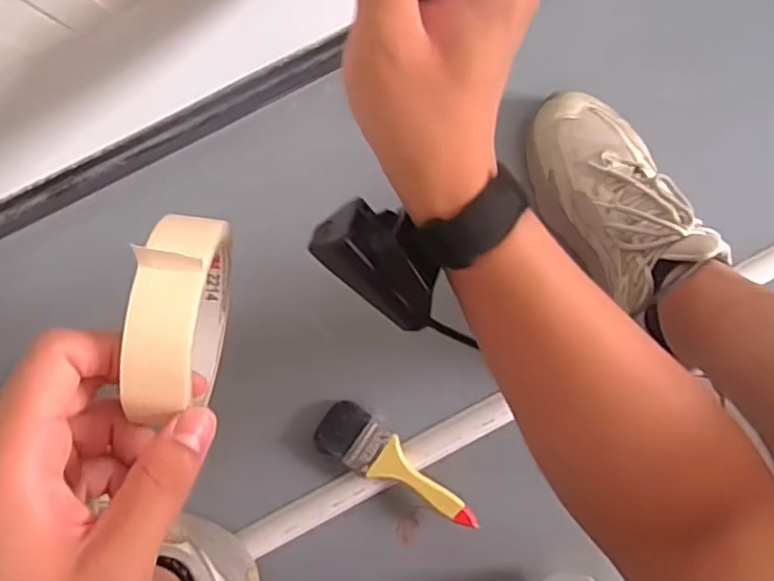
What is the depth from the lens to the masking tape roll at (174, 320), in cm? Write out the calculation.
Edge pixels: (188, 216), (162, 425)
Real size parallel to the image plane: about 9.7 cm
Apparent size = sqrt((188 - 162)^2 + (425 - 216)^2) = 211 px
Focal length: about 620 px
Distance = focal length * real size / apparent size = 620 * 9.7 / 211 = 28.5 cm
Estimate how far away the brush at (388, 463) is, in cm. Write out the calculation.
Edge pixels: (318, 424), (478, 523)
Real size parallel to the image plane: about 18.0 cm
Apparent size = sqrt((478 - 318)^2 + (523 - 424)^2) = 188 px
Distance = focal length * real size / apparent size = 620 * 18.0 / 188 = 59.4 cm
